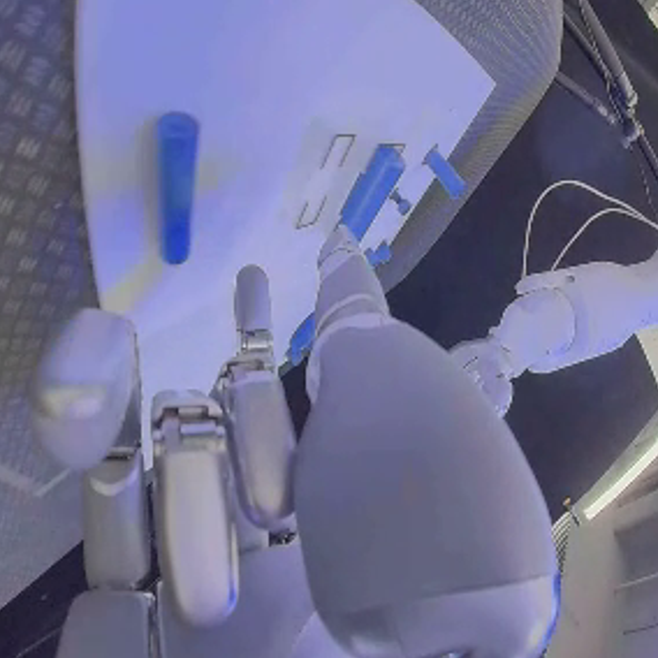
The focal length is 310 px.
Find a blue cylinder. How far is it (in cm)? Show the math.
Location: (179, 186)
Edges: (177, 114), (177, 262)
Span in pixels = 262 − 114 = 148 px
Real span ≈ 4.8 cm
Distance = focal length × real span ÷ span in pixels = 310 × 4.8 ÷ 148 = 10.1 cm
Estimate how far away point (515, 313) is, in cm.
34.3
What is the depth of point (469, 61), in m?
0.19
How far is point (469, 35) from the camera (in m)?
0.17
